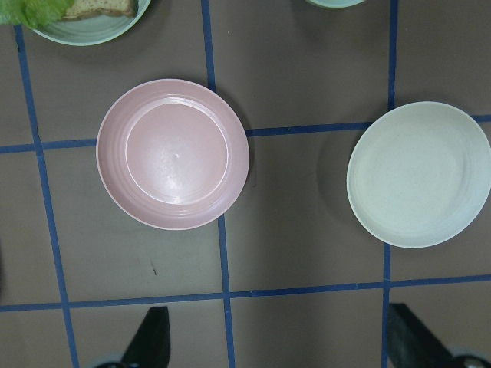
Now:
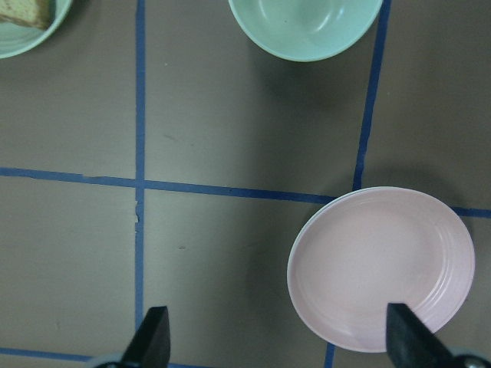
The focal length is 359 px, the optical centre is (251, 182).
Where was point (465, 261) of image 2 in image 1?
[487, 155]
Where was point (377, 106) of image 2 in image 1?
[398, 41]
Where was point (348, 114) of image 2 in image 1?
[376, 51]
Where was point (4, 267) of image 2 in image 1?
[108, 226]
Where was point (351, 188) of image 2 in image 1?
[388, 110]
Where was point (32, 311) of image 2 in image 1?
[134, 261]
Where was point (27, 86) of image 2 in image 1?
[117, 66]
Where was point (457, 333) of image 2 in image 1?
[489, 225]
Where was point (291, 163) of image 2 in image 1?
[335, 98]
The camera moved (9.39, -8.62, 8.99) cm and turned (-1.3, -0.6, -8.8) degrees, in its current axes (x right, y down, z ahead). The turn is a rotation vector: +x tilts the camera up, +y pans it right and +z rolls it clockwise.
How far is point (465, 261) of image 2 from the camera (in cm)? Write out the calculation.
Same point in image 1: (487, 155)
Lens distortion: small
With the camera's turn undone = (487, 155) rotated by (1.3, 0.6, 8.8) degrees = (495, 184)
Parallax in y = 184 - 261 = -77 px
Pixels from centre = 184 - 182 = 2 px
Depth = (focal length * move down - pixels from centre * move ahead) / parallax = (359 * (-8.62) - 2 * 8.99) / (-77) = (-3094.58 - 17.98) / (-77) = -3112.56 / (-77) = 40.4 cm
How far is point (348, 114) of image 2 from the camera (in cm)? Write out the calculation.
Same point in image 1: (376, 51)
Lens distortion: small
With the camera's turn undone = (376, 51) rotated by (1.3, 0.6, 8.8) degrees = (401, 62)
Parallax in x = 401 - 348 = 53 px
Pixels from centre = 401 - 251 = 150 px
Depth = (focal length * move right - pixels from centre * move ahead) / parallax = (359 * 9.39 - 150 * 8.99) / 53 = (3371.01 - 1348.5) / 53 = 2022.51 / 53 = 38.2 cm
